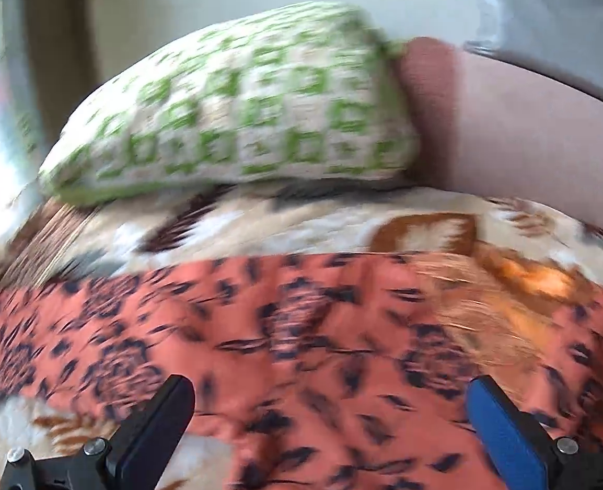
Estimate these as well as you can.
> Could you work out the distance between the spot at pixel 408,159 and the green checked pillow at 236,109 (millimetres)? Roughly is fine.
210 mm
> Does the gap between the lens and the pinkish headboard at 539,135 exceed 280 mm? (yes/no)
yes
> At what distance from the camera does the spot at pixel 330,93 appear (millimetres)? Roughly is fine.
324 mm
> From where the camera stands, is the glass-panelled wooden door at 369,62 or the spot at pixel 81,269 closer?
not in frame
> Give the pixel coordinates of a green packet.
not in view
